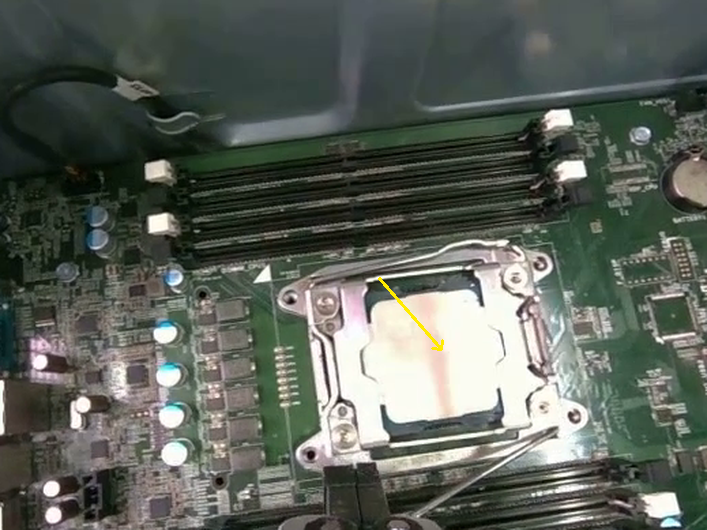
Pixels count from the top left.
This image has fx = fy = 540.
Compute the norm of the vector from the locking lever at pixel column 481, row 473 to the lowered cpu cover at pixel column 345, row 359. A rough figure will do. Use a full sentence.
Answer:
The actual distance between the locking lever at pixel column 481, row 473 and the lowered cpu cover at pixel column 345, row 359 is close to 0.06 metres.
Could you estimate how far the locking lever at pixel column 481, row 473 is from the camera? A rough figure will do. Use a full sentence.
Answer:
The locking lever at pixel column 481, row 473 sits 0.18 metres from the camera.
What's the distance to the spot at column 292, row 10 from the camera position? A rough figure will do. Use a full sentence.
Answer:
As far as I can tell, the spot at column 292, row 10 is 0.15 metres from the camera.
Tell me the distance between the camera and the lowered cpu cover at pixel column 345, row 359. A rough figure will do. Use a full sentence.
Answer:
The camera sees the lowered cpu cover at pixel column 345, row 359 at a depth of 0.19 metres.
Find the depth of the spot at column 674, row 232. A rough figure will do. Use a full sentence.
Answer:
Measured from the camera, the spot at column 674, row 232 is 0.21 metres away.
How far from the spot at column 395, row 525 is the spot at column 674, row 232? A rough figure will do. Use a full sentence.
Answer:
The distance separating the spot at column 674, row 232 and the spot at column 395, row 525 is roughly 0.17 metres.
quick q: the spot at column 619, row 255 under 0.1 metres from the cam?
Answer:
no
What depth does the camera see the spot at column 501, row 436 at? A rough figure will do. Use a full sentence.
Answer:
Seen from the camera, the spot at column 501, row 436 lies at a depth of 0.19 metres.
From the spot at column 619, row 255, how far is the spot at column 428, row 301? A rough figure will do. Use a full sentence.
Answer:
A straight line from the spot at column 619, row 255 to the spot at column 428, row 301 would be 0.08 metres long.
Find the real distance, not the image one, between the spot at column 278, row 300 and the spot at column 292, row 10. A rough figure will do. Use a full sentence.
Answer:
The distance separating the spot at column 278, row 300 and the spot at column 292, row 10 is roughly 0.10 metres.
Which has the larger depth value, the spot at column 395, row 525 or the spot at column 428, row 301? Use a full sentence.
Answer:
Of the pair the spot at column 395, row 525 and the spot at column 428, row 301, the one farther out is the spot at column 428, row 301.
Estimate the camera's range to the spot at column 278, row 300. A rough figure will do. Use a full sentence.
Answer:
The spot at column 278, row 300 appears at a camera distance of 0.20 metres.
